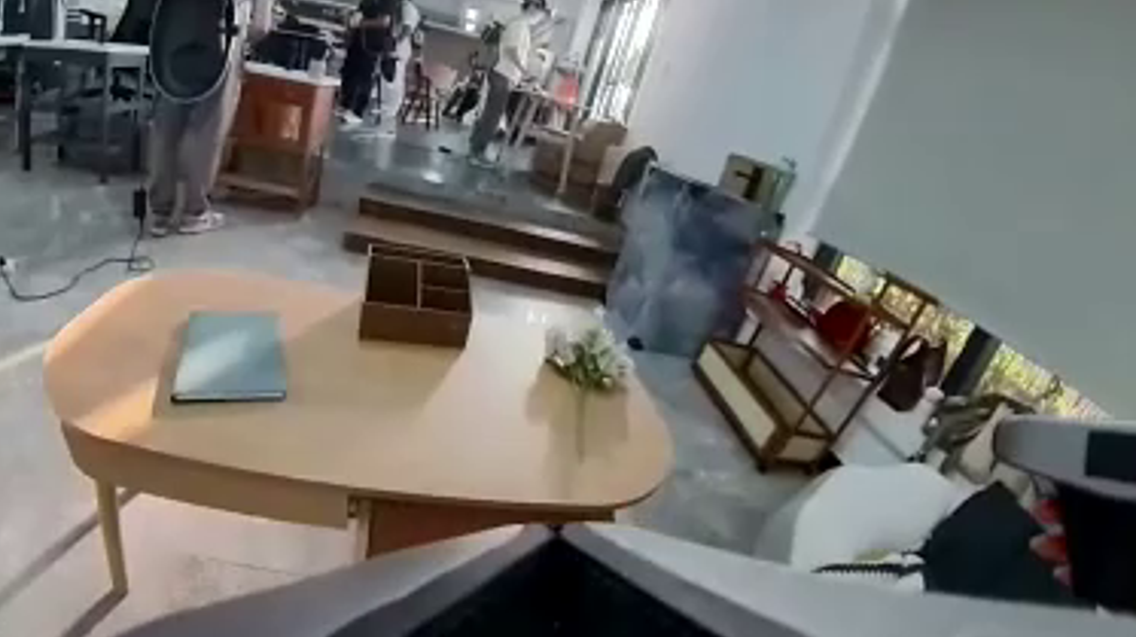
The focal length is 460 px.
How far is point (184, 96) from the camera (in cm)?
141.6
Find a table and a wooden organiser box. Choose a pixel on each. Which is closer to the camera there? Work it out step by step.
Table: pixel (366, 431), depth ≈ 56.2 cm
Wooden organiser box: pixel (418, 297), depth ≈ 78.5 cm
Depths: 56.2 < 78.5
Closer: table
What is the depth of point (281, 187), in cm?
232.9
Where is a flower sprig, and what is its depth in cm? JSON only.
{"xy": [589, 361], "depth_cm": 80.5}
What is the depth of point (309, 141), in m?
2.229
